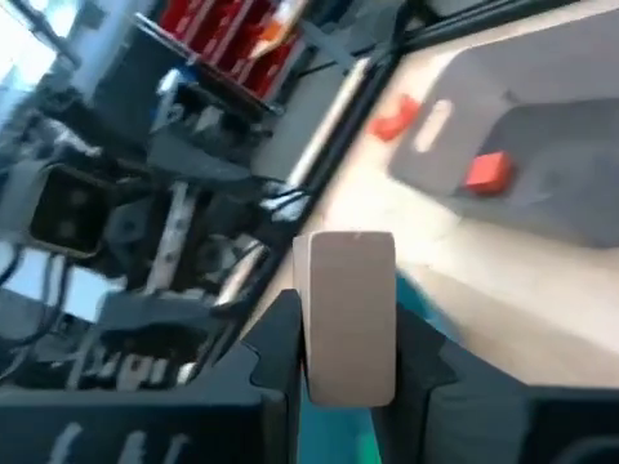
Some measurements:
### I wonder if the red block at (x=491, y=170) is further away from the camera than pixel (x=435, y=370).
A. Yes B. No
A

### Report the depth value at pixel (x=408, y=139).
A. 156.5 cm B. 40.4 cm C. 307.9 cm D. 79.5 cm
B

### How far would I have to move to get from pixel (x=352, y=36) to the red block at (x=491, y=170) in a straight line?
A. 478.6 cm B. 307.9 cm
B

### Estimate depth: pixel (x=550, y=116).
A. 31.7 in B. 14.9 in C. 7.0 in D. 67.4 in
B

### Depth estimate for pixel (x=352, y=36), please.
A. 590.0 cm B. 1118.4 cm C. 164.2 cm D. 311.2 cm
D

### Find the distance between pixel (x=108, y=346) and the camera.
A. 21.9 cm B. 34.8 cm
A

